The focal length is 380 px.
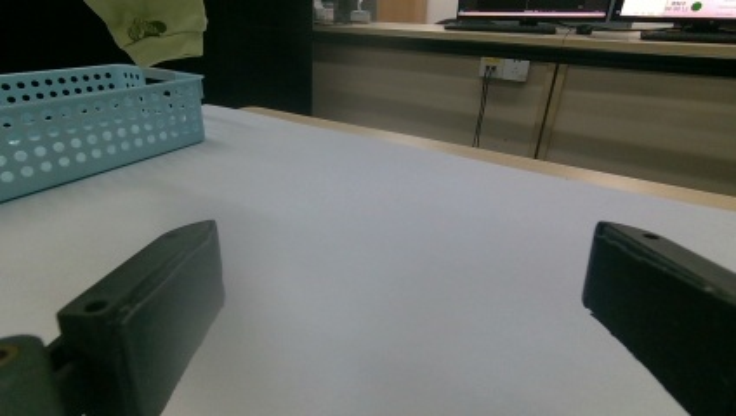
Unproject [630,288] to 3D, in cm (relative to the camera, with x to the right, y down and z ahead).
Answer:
(5.1, 1.6, 7.2)

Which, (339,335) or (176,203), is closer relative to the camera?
(339,335)

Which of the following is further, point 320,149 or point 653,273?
point 320,149

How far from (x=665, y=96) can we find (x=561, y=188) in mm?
1143

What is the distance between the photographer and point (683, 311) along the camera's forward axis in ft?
0.204

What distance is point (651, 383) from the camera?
18.8 centimetres

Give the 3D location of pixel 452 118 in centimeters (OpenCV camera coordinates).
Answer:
(34.3, -35.5, 152.5)

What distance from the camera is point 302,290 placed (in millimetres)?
242

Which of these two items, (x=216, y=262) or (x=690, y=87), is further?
(x=690, y=87)

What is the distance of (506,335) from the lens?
0.702 feet

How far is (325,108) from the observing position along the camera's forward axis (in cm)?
180.2

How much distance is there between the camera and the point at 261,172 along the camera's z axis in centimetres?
41.3

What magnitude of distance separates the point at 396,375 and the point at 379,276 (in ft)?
0.247

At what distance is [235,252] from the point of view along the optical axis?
11.03 inches

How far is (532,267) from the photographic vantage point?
26.9 centimetres

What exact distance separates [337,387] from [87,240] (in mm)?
241

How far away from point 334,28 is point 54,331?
1.542 m

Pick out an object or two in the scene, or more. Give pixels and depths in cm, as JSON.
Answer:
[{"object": "basket", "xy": [96, 122], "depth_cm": 38.4}, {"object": "cloth", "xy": [151, 26], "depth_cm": 30.2}]
